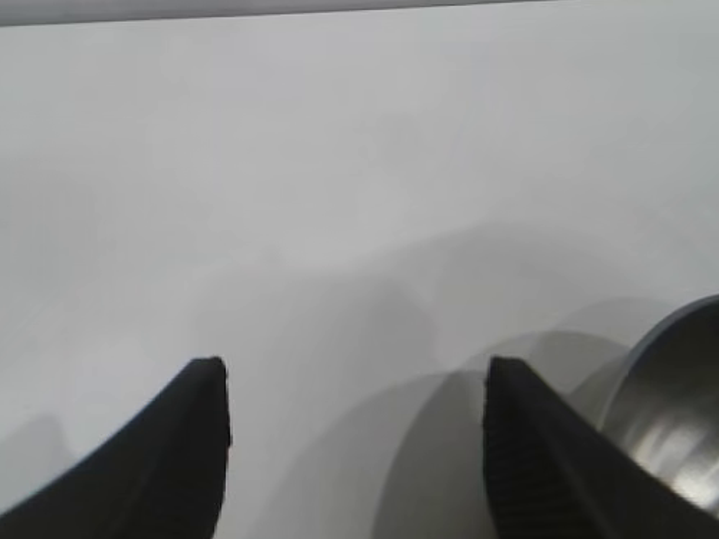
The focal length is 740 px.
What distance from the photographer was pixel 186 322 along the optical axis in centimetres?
26.3

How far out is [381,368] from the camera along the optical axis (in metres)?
0.291

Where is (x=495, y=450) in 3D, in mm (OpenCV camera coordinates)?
(21, 28, 117)

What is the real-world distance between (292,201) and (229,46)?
0.075 metres

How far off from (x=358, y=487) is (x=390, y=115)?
0.553 feet

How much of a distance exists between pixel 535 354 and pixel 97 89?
0.210m

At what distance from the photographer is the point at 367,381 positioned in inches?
11.28

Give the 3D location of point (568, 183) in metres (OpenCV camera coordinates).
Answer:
(0.106, -0.044, 0.377)

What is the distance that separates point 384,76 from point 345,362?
5.71 inches

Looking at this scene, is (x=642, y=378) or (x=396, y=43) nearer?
(x=642, y=378)

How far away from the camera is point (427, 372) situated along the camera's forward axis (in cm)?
30.1

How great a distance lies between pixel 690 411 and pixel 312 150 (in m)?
0.182

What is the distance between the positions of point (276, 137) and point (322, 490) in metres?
0.143

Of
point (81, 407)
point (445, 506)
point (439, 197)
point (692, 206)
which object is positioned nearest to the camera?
point (81, 407)

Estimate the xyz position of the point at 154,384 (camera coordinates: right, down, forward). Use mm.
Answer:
(-68, 38, 250)

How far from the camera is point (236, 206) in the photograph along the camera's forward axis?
28.9 centimetres

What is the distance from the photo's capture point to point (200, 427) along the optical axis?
10.2cm

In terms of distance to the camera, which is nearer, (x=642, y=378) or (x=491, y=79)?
(x=642, y=378)

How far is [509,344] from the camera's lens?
12.73 inches

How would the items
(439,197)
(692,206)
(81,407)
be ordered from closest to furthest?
(81,407) → (439,197) → (692,206)

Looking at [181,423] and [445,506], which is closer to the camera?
[181,423]

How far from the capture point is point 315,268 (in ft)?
0.967

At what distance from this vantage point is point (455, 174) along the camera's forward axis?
349mm
